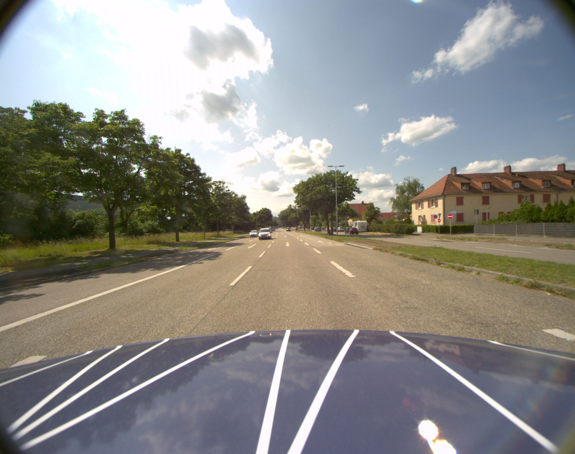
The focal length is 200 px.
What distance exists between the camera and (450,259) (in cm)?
818

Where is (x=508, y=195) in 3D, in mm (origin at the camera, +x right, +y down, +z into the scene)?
(36016, -5578, 33082)

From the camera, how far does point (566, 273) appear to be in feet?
18.1

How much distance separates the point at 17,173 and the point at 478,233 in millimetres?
38865

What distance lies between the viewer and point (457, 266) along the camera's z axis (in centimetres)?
686

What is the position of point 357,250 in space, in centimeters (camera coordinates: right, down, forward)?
(445, 138, 1313)

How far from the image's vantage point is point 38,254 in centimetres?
1459

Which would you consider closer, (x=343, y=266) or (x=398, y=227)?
(x=343, y=266)

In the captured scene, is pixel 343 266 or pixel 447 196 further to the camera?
pixel 447 196

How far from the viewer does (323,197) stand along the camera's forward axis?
31746mm

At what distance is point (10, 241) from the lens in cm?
1000

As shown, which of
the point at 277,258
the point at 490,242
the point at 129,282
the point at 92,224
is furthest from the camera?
the point at 92,224

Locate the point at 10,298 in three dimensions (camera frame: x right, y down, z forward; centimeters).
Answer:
(-842, 209, 611)

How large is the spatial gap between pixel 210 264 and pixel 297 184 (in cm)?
2924

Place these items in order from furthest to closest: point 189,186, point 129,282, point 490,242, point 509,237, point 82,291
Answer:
point 189,186
point 509,237
point 490,242
point 129,282
point 82,291

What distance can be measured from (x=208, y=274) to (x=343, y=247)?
10.3 m

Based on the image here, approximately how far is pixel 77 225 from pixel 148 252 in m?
22.2

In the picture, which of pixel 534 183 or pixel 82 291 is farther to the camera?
pixel 534 183

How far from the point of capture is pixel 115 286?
6.93m

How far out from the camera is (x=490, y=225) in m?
22.5

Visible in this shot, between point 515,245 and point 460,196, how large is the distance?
2357 cm

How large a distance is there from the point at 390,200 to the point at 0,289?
6066cm

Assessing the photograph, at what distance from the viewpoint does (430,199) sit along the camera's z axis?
3623 cm
